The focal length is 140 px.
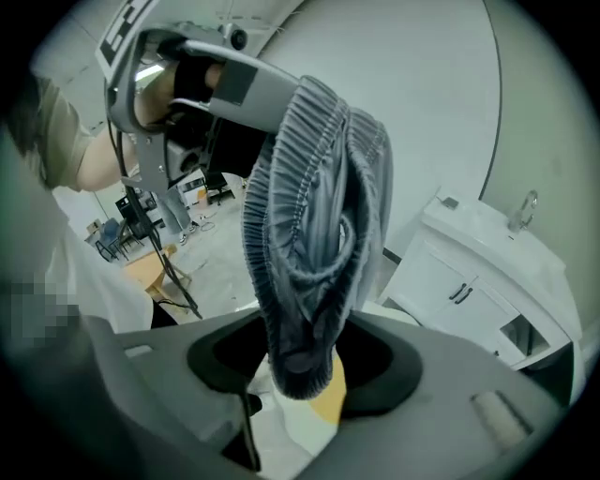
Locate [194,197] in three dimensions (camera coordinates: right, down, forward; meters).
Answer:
(-2.659, -1.111, 3.043)

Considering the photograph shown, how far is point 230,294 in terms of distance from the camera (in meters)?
1.135

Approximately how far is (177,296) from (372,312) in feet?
5.590

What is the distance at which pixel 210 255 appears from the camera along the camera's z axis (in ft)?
5.131

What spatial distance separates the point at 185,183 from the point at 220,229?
2.275m

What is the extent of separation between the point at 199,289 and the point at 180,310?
277 mm

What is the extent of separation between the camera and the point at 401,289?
0.708 m

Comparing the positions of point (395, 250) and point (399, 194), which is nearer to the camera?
point (399, 194)

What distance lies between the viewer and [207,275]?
1328mm

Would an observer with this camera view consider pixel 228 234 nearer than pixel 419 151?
No

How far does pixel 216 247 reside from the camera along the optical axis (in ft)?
5.529

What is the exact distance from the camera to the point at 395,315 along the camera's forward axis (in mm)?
675

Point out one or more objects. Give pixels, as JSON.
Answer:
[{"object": "grey shorts", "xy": [314, 225]}]

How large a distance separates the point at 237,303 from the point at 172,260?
1375mm

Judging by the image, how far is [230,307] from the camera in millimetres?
1048

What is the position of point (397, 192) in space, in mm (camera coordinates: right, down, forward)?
(755, -371, 929)

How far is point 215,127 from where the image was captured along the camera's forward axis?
0.266 feet

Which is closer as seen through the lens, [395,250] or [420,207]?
[420,207]
